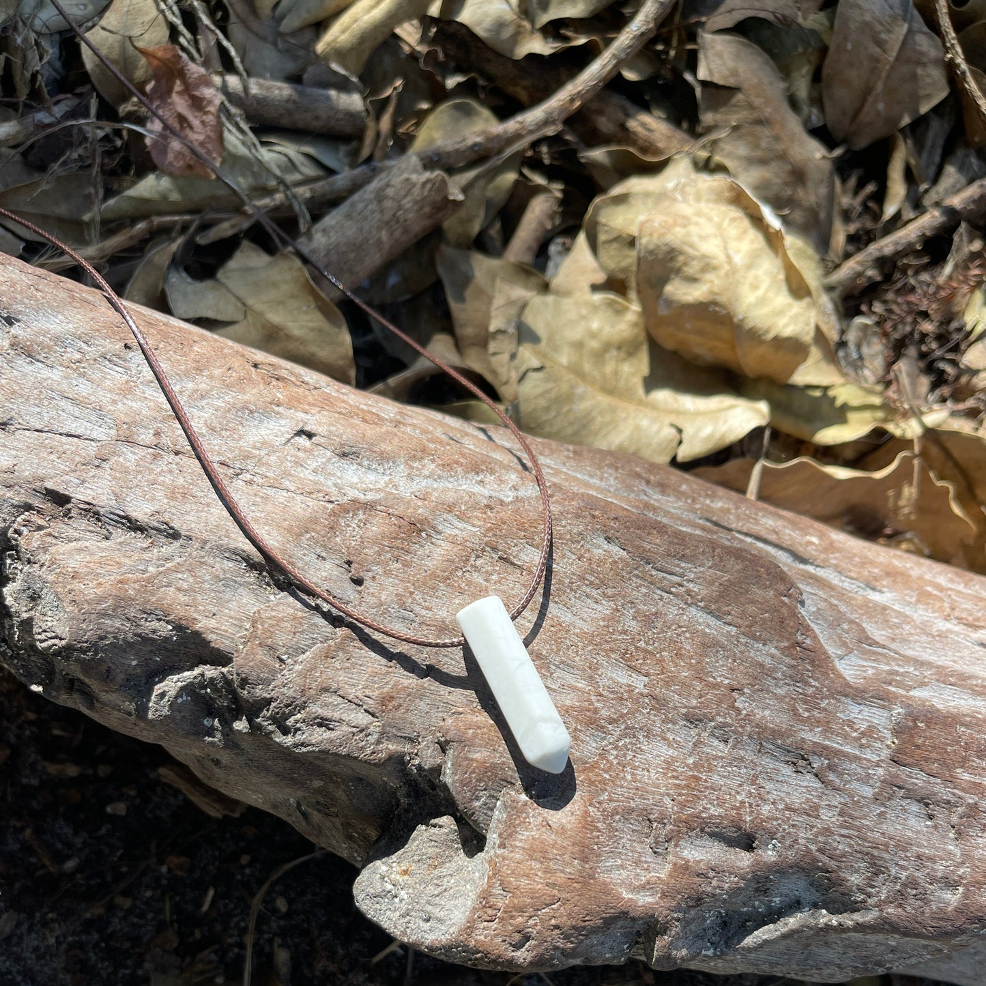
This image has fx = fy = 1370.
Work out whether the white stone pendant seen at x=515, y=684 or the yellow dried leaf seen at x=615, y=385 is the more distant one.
The yellow dried leaf
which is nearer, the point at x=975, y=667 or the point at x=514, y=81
The point at x=975, y=667
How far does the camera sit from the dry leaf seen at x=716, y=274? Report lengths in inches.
13.6 inches
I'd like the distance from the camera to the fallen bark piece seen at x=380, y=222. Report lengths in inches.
14.1 inches
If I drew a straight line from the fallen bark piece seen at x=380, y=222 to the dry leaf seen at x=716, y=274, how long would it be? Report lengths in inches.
3.5 inches
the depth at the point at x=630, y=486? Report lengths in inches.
12.6 inches
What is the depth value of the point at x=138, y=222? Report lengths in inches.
13.9 inches
